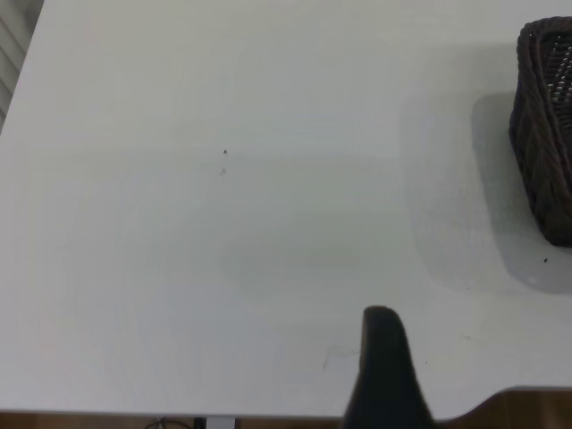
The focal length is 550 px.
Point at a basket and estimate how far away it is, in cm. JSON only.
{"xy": [541, 118], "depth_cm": 41.3}
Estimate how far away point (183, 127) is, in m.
0.53
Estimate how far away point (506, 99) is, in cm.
53.4
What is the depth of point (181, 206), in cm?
48.8
